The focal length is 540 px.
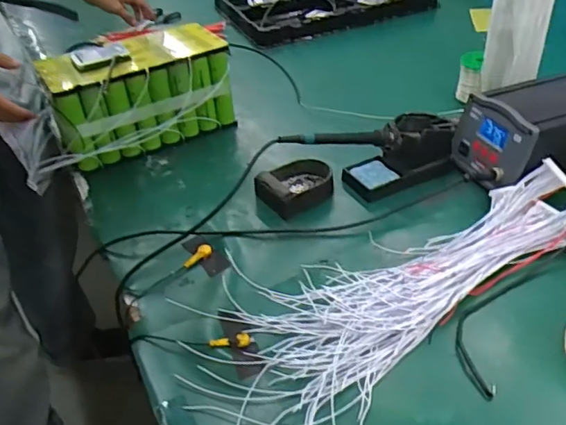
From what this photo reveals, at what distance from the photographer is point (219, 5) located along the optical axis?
1.35 m

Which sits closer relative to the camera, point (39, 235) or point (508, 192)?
point (508, 192)

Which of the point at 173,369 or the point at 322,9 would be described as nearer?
the point at 173,369

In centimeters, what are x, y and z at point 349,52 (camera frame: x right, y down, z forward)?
(14.2, -33.9, 114.9)

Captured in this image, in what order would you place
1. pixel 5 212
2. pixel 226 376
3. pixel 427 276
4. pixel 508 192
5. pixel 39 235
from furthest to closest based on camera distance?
pixel 39 235, pixel 5 212, pixel 508 192, pixel 427 276, pixel 226 376

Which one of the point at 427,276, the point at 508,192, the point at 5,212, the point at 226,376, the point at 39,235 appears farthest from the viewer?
the point at 39,235

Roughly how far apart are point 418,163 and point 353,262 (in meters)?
0.20

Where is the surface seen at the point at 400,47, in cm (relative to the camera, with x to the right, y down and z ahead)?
(25.3, -35.5, 116.8)

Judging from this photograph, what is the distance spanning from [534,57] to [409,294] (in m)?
0.40

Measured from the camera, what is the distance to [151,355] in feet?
1.84

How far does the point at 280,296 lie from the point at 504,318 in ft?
0.77

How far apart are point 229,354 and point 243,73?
709mm

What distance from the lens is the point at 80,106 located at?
80.2 centimetres

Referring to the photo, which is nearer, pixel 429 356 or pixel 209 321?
pixel 429 356

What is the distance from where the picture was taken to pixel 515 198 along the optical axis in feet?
2.19

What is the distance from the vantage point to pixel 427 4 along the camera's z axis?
126.5 cm

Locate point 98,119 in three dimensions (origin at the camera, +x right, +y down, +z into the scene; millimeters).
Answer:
(-278, -140, 819)

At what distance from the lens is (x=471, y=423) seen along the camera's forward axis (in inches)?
19.07

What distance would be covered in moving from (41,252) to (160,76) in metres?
0.59

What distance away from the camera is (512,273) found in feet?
1.98

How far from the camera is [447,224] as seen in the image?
69.3cm

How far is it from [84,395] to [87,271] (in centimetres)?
27.5

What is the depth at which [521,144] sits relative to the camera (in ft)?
2.19
